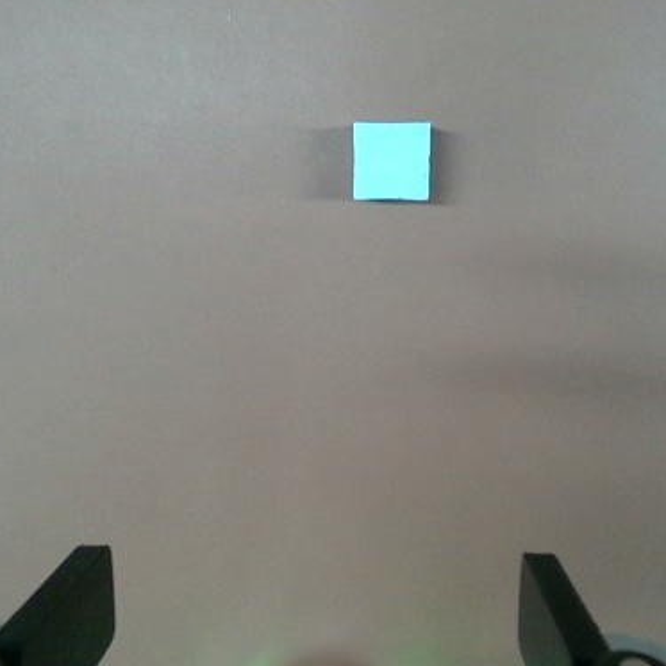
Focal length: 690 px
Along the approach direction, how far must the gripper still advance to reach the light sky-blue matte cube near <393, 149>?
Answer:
The light sky-blue matte cube near <393, 149> is 385 millimeters ahead.
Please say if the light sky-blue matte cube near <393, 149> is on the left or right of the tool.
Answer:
right
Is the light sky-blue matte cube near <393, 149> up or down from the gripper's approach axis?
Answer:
To aim directly at the light sky-blue matte cube near <393, 149>, the end effector must shift, in its own frame, up.
